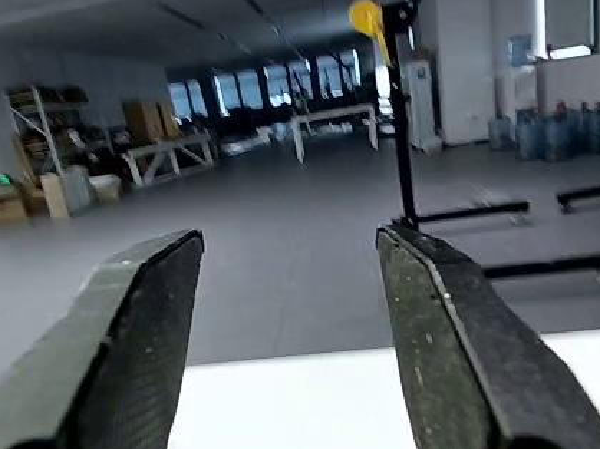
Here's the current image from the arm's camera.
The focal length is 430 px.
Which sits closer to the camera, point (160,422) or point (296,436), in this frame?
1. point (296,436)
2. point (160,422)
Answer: 2
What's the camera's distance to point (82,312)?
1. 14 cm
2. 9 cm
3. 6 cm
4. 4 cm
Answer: 3
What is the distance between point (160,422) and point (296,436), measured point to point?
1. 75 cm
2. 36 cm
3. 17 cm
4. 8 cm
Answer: 2
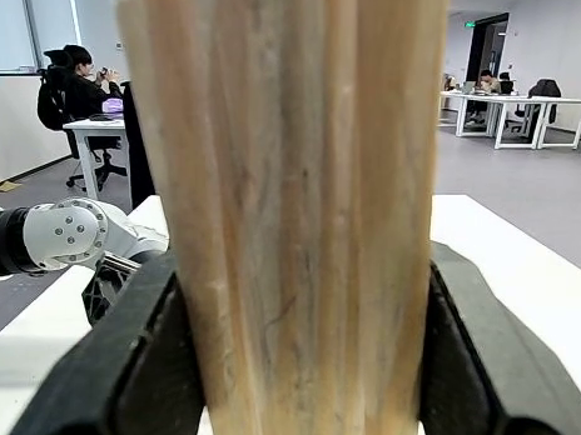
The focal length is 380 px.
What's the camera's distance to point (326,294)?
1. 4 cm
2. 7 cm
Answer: 2
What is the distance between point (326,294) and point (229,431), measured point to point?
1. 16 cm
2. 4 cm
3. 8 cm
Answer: 2
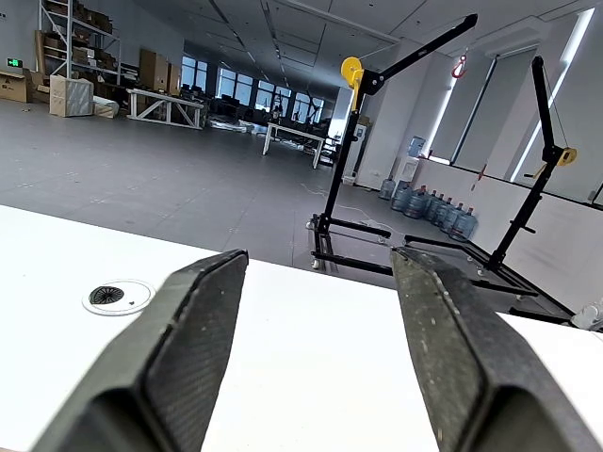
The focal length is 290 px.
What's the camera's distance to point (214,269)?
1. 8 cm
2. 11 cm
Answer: 1
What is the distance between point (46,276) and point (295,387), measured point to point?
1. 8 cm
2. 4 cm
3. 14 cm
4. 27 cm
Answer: 4
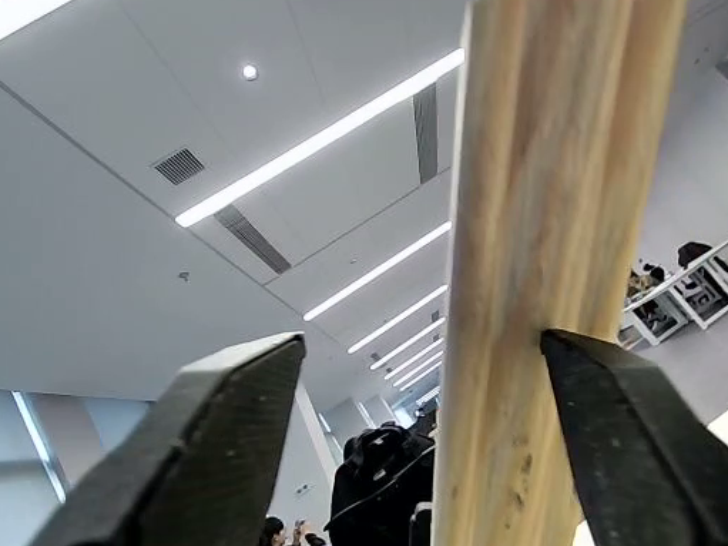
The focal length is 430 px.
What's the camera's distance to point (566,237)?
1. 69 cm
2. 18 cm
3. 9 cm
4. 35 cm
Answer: 3
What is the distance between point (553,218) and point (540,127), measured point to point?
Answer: 2 cm
